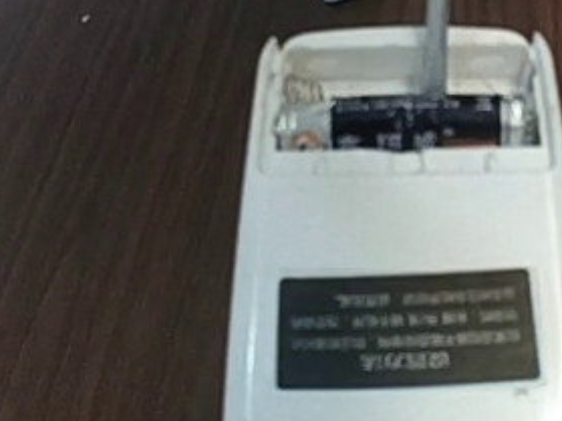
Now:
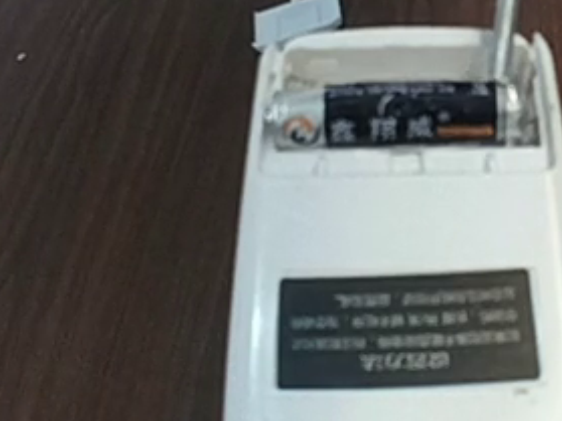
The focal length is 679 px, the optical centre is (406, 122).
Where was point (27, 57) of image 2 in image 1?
[91, 18]
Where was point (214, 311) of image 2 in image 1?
hidden
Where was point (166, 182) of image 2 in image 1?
[235, 136]
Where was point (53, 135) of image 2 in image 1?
[119, 95]
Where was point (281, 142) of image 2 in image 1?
moved
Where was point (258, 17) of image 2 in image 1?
out of view
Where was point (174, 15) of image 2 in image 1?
out of view
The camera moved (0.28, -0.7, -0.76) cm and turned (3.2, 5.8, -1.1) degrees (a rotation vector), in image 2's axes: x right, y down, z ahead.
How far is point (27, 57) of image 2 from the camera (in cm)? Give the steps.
Same point in image 1: (91, 18)
Lens distortion: too large to triangulate
Estimated depth ≈ 42.0 cm
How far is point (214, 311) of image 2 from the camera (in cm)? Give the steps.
Same point in image 1: hidden, so can't triangulate
Estimated depth ≈ 27.1 cm
